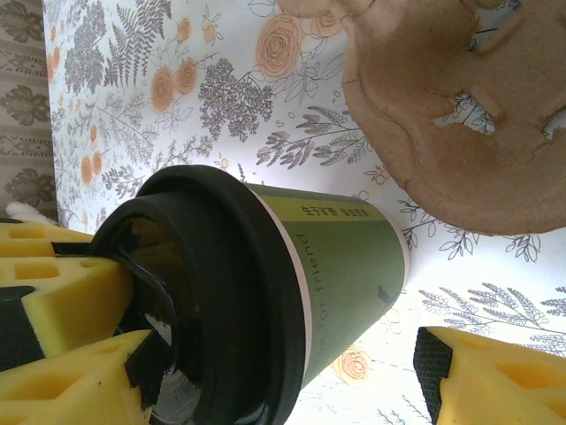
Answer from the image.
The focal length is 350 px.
Operator: To centre the black lid in the photo, should the black lid be slid left or right, as seen from the camera?
Robot: Right
Operator: Which side of centre would the black lid appear on in a copy of this photo wrongly mirrored left-to-right twice, left or right?
Robot: Left
